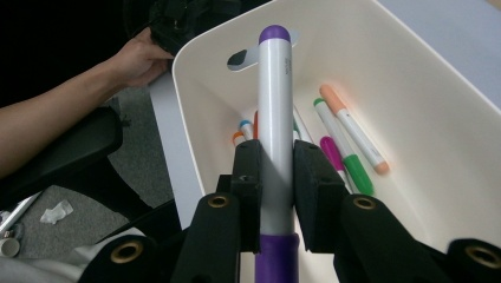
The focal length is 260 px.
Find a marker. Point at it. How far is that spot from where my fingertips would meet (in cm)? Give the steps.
Where the fingertips would meet: at (270, 156), depth ≈ 11.2 cm
Marker: at (375, 157), depth ≈ 27.9 cm
Ahead = object depth - fingertip depth = 27.9 - 11.2 = 16.7 cm
Right of the fingertips ≈ 12.7 cm
Down from the fingertips ≈ 1.1 cm
Distance = √(ahead² + right² + down²) = √(16.7² + 12.7² + 1.1²) = 21.0 cm
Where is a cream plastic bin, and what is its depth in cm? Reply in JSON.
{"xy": [424, 114], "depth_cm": 21.3}
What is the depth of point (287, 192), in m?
0.091
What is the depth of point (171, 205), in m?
0.493
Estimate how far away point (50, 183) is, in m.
0.368
